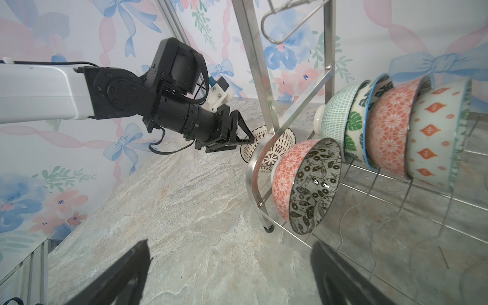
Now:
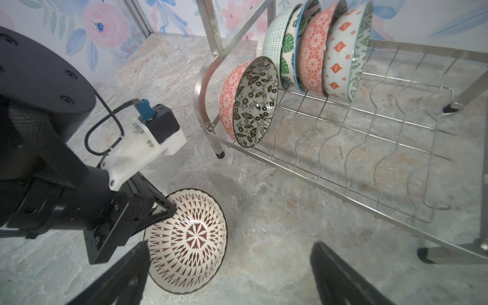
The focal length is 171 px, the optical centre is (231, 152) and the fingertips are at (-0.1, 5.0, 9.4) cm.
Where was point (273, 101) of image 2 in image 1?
[335, 178]
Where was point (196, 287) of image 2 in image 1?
out of view
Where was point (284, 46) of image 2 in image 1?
[348, 124]
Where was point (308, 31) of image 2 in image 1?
[381, 110]
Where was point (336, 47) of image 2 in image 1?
[424, 130]
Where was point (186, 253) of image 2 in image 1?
out of view
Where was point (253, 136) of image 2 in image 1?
[310, 217]
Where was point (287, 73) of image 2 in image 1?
[353, 151]
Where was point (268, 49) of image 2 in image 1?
[329, 125]
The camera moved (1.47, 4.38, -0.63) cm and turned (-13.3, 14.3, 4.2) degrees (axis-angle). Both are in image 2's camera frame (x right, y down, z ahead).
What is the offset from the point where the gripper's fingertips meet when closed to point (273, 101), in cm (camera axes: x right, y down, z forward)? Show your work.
In image 1: (335, 178)
Lens distortion: small, but non-square pixels can throw off triangulation
Depth by eye ≈ 28.2 cm
Right of the camera ≈ 7.0 cm
Down from the camera ≈ -8.0 cm
From the fingertips = (right, down, depth) - fingertips = (7.0, -8.0, 28.2) - (-0.1, 5.0, 9.4) = (7.1, -13.0, 18.8) cm
Would the fingertips close on that exact spot? no
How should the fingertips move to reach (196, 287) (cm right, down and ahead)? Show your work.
In image 1: out of view, so can't triangulate
Depth by eye ≈ 20.7 cm
Right of the camera ≈ -4.2 cm
Down from the camera ≈ 15.3 cm
From the fingertips = (right, down, depth) - fingertips = (-4.2, 15.3, 20.7) - (-0.1, 5.0, 9.4) = (-4.1, 10.3, 11.3) cm
Would the fingertips close on that exact spot? no
